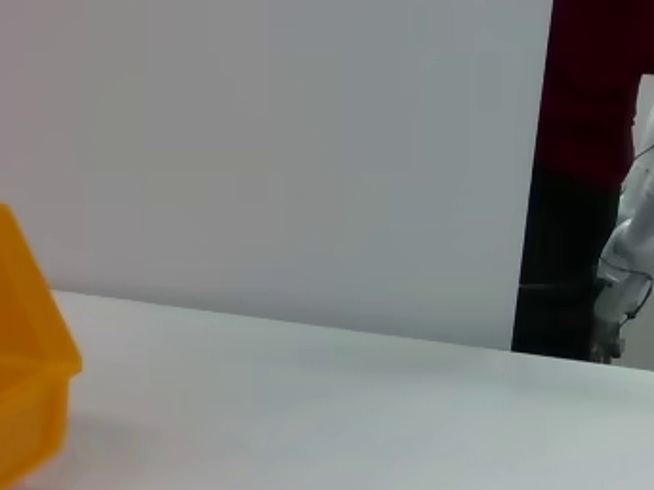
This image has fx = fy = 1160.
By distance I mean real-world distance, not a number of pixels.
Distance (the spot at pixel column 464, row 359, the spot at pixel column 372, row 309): 9 cm
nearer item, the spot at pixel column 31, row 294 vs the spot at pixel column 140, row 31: the spot at pixel column 31, row 294
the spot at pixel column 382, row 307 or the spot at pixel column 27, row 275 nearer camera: the spot at pixel column 27, row 275
